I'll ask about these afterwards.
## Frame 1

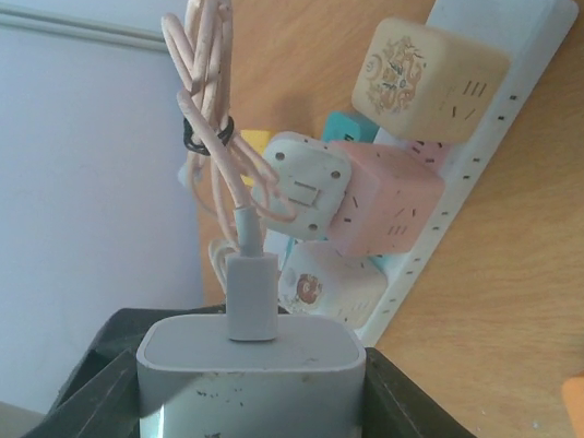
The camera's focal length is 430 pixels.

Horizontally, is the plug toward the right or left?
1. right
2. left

1

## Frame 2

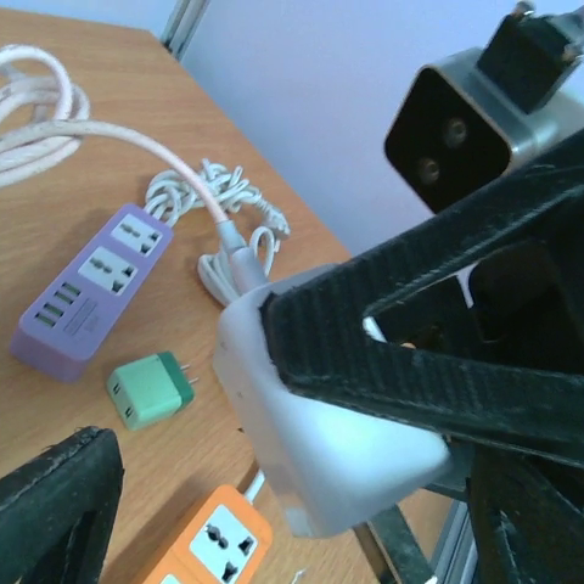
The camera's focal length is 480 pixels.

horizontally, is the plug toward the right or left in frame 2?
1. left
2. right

1

